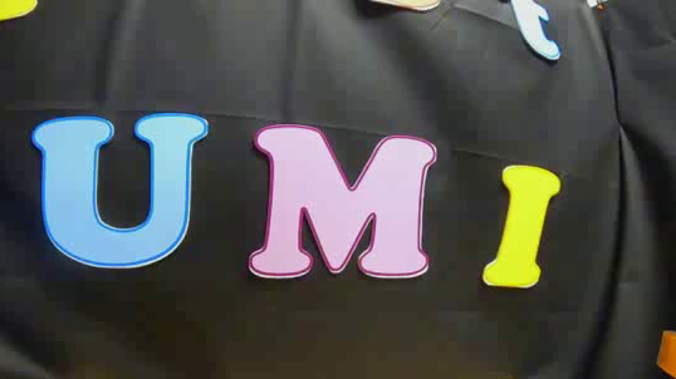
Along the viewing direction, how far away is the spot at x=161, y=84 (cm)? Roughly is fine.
Its depth is about 68 centimetres.
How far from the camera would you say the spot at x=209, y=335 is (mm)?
Looks like 696 millimetres.
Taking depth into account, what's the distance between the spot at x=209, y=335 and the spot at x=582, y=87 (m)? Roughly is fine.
Roughly 1.11 metres in a straight line.
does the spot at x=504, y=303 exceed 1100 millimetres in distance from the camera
No
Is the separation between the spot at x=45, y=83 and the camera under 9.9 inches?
No
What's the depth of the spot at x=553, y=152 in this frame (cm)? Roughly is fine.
Roughly 88 centimetres from the viewpoint.
